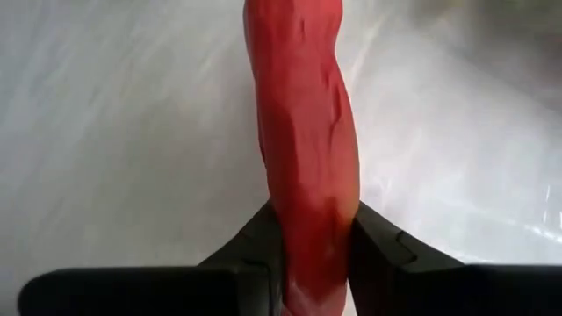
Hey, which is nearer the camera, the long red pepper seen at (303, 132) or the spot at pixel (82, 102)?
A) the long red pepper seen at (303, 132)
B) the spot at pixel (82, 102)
A
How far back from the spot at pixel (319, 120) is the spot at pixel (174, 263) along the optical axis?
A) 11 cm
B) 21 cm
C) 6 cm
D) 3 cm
C
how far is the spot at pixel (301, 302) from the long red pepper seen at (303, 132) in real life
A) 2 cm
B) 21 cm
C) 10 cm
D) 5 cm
D
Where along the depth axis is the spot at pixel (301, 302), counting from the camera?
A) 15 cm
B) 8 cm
B
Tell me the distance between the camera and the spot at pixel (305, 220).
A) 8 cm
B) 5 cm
A
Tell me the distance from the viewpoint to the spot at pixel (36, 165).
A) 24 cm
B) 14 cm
B
